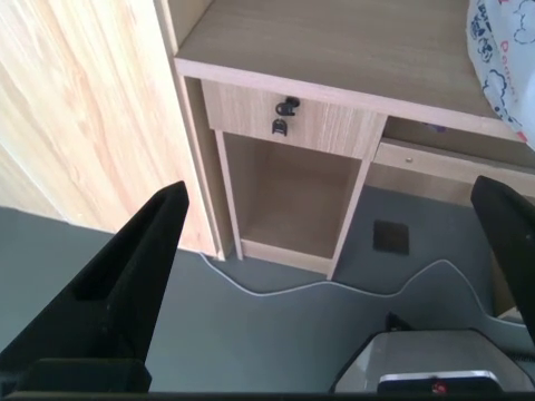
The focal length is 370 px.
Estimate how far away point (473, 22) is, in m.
0.50
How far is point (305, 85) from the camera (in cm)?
48.8
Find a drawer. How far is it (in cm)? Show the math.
Location: (330, 128)
Endpoints: (206, 103), (379, 138)
Apparent size = √((379 - 206)² + (138 - 103)²) = 177 px
Actual size ≈ 27.1 cm
Depth = focal length · actual size / apparent size = 370 · 27.1 / 177 = 56.6 cm
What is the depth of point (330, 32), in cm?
55.4
